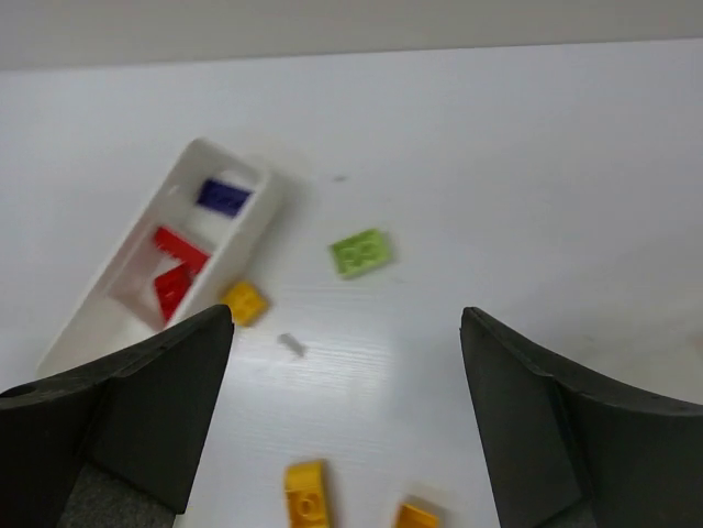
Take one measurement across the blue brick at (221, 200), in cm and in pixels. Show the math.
Physical span ≈ 2.8 cm
Edges: (218, 210), (228, 185)
Span in the image = √((228 - 218)² + (210 - 185)²) = 27 px
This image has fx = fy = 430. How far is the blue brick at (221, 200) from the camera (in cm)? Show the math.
Distance = focal length × physical span / span in the image = 430 × 2.8 / 27 = 44.6 cm
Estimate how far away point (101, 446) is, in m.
0.077
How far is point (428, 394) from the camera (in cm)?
37.0
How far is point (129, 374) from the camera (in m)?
0.086
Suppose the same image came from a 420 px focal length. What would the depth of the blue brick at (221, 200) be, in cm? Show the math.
Distance = focal length × physical span / span in the image = 420 × 2.8 / 27 = 43.6 cm
